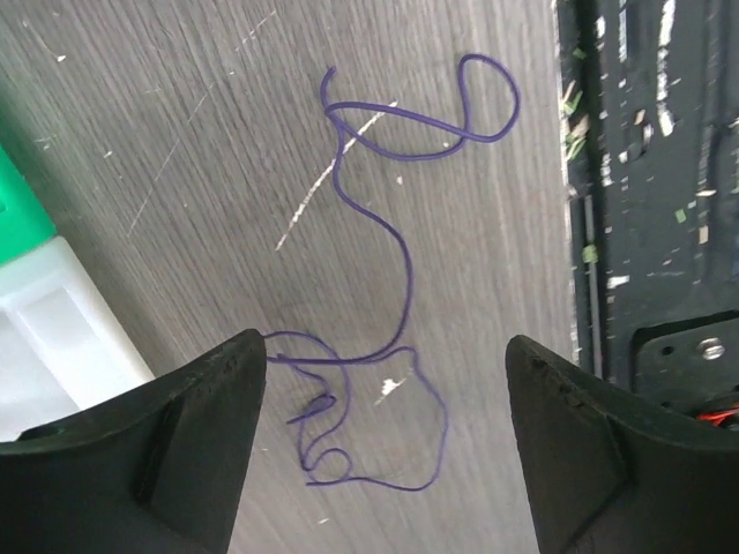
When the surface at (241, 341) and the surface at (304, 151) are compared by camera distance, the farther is the surface at (304, 151).
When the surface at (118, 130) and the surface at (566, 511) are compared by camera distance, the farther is the surface at (118, 130).
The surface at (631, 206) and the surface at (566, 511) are 0.16 m apart.
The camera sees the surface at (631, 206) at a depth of 0.21 m.
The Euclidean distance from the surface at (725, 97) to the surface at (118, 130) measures 0.24 m.
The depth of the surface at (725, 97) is 0.19 m.
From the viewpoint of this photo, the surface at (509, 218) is 0.22 m away.
